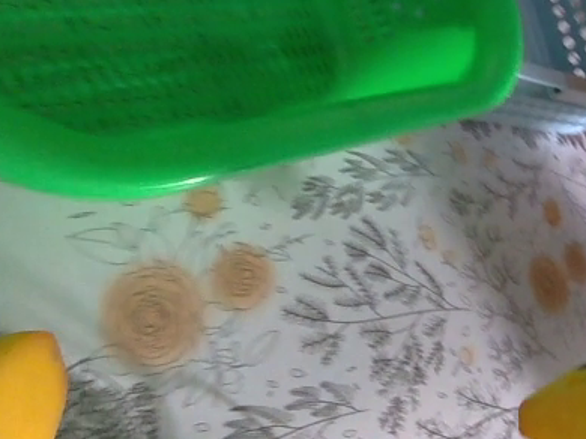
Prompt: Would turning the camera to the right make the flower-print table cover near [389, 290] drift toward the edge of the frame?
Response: No

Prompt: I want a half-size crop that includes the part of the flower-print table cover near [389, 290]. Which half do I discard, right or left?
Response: Left

